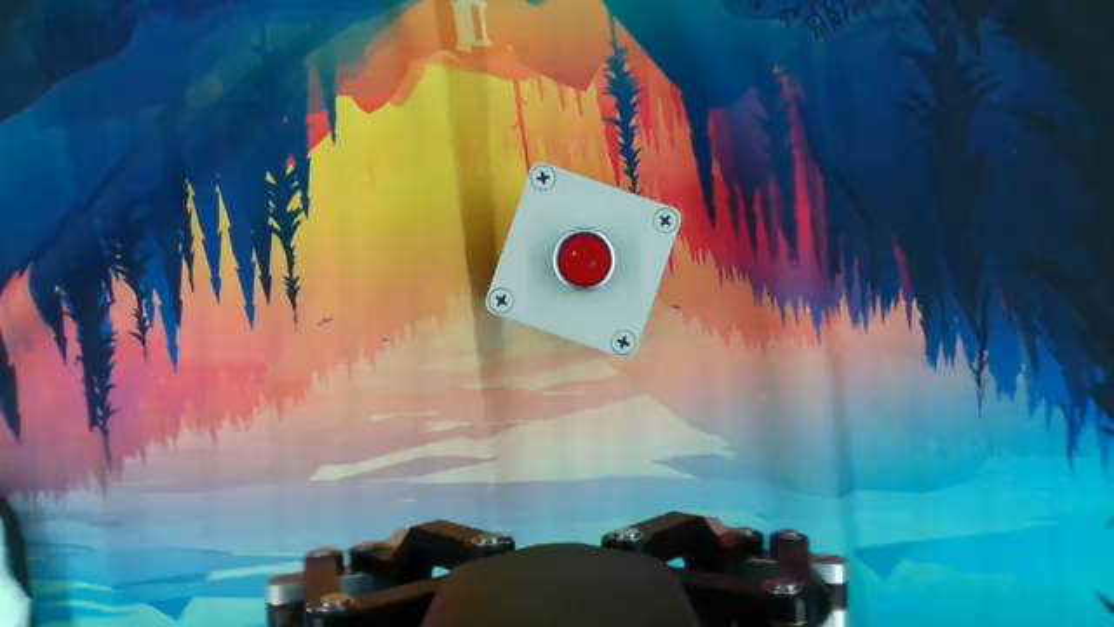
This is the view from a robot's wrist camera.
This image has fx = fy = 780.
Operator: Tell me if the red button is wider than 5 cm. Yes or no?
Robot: No
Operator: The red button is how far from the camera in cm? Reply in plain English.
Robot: The depth of the red button is 34.9 cm.
